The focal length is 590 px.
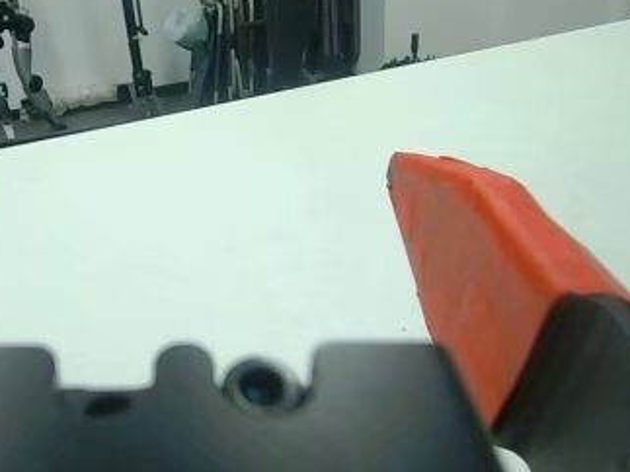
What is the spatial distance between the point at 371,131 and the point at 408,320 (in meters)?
0.278

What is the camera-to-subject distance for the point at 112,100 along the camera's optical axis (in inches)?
133.80

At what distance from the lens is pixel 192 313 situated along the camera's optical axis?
0.945 feet

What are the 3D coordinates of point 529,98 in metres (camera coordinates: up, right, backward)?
(0.130, 0.196, -0.604)

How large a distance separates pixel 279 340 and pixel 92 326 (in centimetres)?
9.1

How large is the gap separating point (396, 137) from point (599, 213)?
0.173 metres

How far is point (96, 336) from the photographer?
0.268m

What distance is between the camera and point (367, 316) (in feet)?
0.959

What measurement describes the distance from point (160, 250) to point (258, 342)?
104 mm

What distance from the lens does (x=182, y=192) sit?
420 mm

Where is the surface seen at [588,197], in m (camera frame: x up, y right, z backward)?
(0.024, 0.165, -0.410)

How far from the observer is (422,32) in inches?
123.80

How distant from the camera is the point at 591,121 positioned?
542 millimetres

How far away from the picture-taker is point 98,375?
0.808 feet

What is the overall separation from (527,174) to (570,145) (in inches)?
2.96

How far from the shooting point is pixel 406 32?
3.118 meters

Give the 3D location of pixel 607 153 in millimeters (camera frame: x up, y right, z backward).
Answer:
(60, 205, -476)

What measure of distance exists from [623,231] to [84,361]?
0.299 metres
